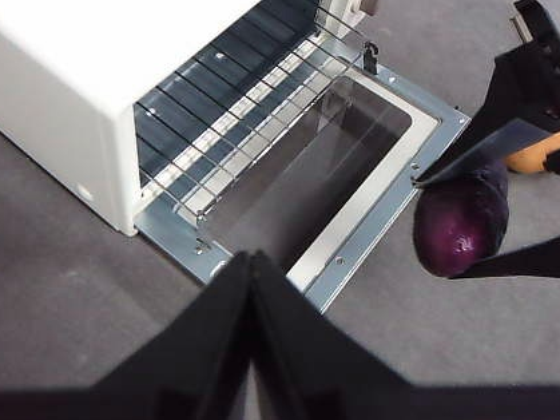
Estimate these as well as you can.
If the eggplant were dragged vertically to the bottom of the photo, would the bottom-right quarter contain it? Answer: yes
Suppose the right side of the image were blacked out. Would the eggplant be hidden? Answer: yes
